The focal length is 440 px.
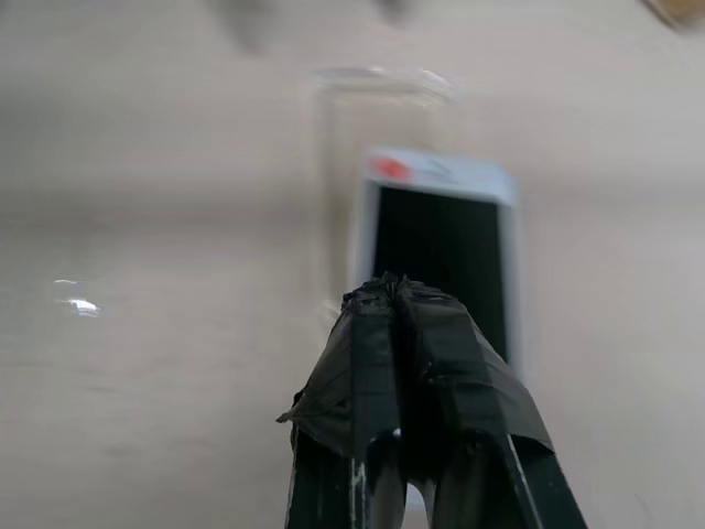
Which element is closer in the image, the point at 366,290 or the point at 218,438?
the point at 366,290

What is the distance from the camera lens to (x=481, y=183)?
17.0 centimetres

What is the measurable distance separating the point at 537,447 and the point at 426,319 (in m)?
0.024

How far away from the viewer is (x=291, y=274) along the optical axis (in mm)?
155

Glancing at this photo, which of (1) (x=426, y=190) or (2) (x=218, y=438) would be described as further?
(1) (x=426, y=190)

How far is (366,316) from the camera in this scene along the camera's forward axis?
7.4 cm

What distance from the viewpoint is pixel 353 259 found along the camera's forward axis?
155mm

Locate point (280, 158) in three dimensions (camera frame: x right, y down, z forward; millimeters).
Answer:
(-27, -42, 174)

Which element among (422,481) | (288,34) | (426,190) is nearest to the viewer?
(422,481)

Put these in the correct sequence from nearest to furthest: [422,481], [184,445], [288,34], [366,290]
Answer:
[422,481] → [366,290] → [184,445] → [288,34]

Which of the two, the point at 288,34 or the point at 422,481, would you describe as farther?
the point at 288,34

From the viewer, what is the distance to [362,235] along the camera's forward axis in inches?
6.13

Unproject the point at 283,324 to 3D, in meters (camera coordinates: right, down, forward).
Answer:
(-0.021, 0.020, 0.147)

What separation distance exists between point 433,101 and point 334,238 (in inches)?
3.23

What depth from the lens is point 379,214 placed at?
158 millimetres

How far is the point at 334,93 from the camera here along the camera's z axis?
0.622ft

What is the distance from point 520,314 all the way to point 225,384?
103mm

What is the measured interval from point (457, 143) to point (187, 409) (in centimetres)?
14.5

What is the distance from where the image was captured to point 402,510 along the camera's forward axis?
6.4cm

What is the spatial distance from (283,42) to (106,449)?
0.177m

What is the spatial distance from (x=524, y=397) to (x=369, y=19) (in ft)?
0.663

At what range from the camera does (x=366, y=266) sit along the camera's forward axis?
15.1 centimetres

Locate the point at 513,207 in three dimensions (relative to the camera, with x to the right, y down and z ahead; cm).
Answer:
(6.6, -2.2, 17.1)
